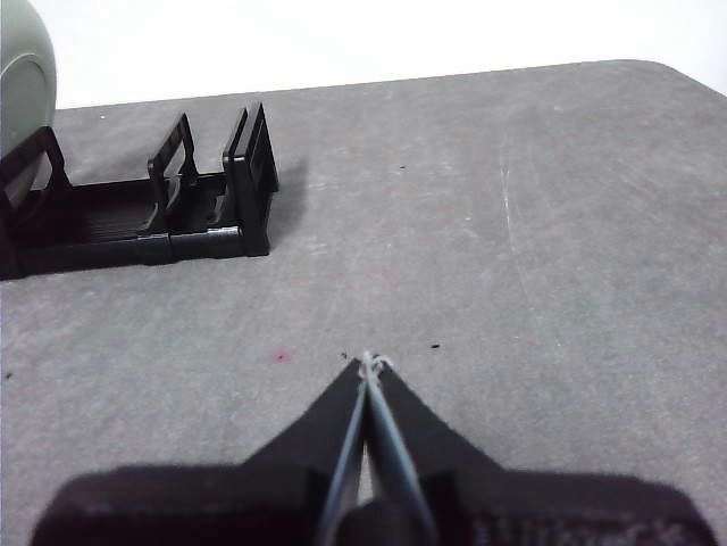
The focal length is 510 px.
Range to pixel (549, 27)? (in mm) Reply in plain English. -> Seen from the camera, pixel (549, 27) lies at a depth of 687 millimeters.
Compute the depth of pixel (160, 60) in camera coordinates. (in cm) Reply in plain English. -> Along the camera's viewing axis, pixel (160, 60) is 69.0 centimeters out.
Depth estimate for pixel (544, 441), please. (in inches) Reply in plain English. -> From the viewpoint of this photo, pixel (544, 441) is 9.4 inches away.
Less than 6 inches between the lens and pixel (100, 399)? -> nope
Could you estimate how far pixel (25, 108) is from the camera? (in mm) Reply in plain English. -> The estimated depth of pixel (25, 108) from the camera is 379 millimeters.
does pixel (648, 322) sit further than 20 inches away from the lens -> nope
